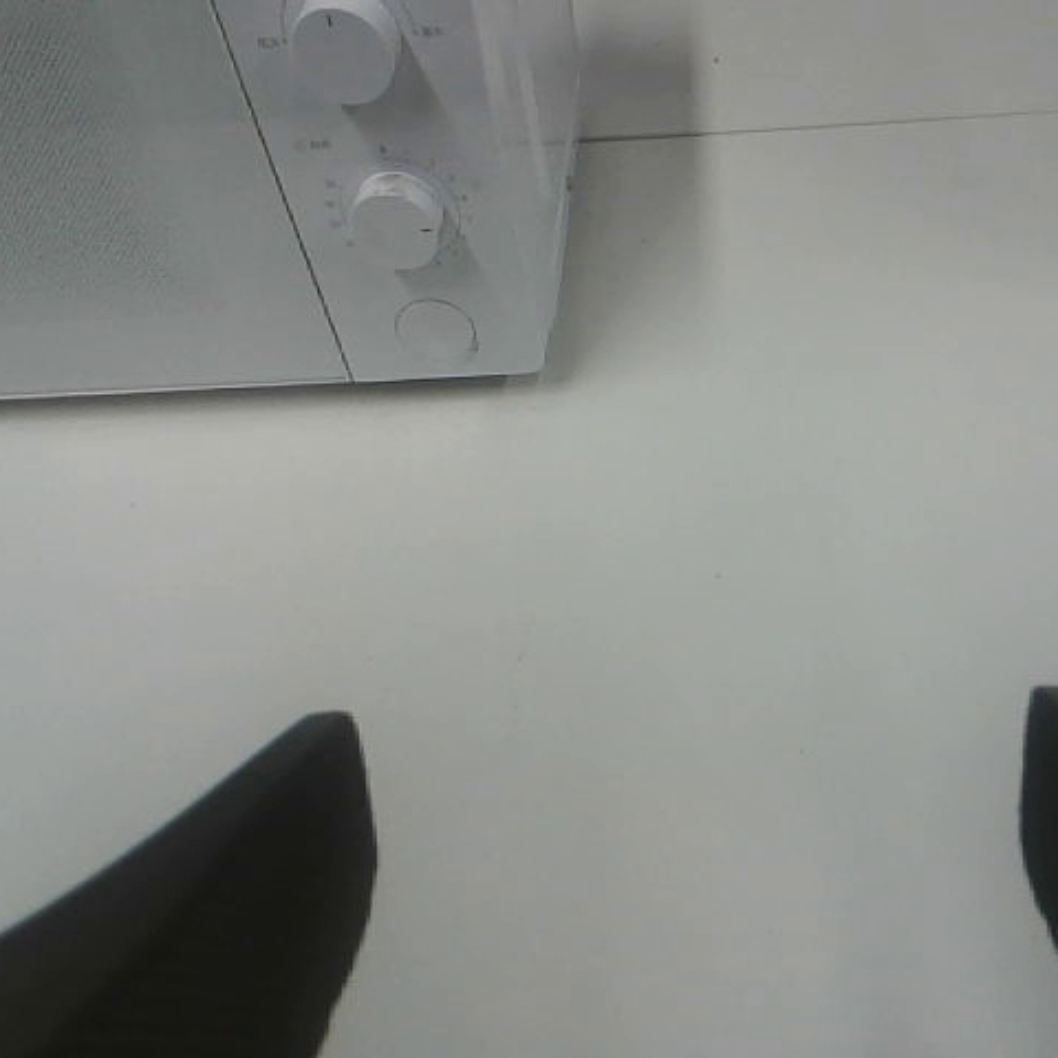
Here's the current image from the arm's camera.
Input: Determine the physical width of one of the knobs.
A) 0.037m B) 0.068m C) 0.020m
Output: A)
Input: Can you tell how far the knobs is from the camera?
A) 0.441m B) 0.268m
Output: A)
